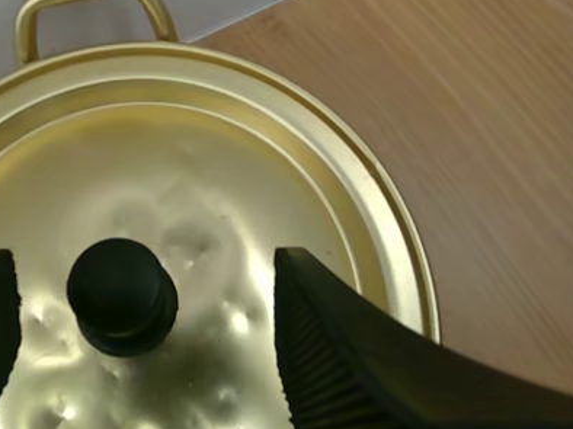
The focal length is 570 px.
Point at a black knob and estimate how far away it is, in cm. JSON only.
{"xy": [121, 294], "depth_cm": 13.7}
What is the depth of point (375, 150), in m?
0.259
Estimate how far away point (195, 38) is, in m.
0.285
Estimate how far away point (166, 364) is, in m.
0.153
